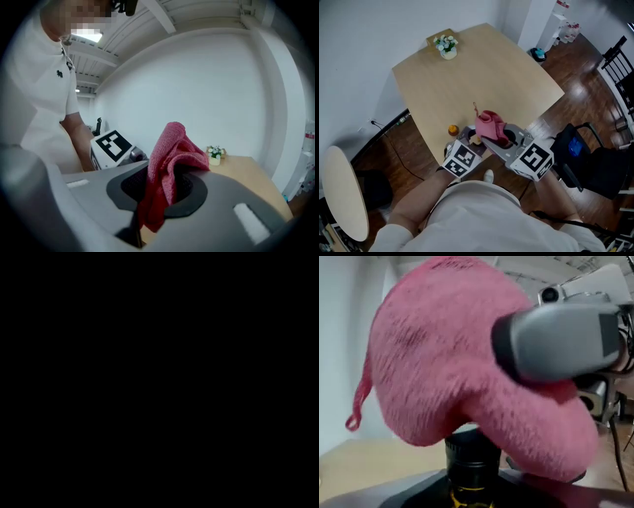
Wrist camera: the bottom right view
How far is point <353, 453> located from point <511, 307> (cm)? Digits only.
93.2
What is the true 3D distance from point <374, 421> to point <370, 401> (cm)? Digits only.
18.6
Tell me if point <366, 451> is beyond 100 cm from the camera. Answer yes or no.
No.
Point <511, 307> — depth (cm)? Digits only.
7.8
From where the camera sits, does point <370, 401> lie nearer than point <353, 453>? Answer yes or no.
No.
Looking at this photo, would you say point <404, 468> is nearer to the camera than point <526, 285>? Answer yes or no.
Yes.
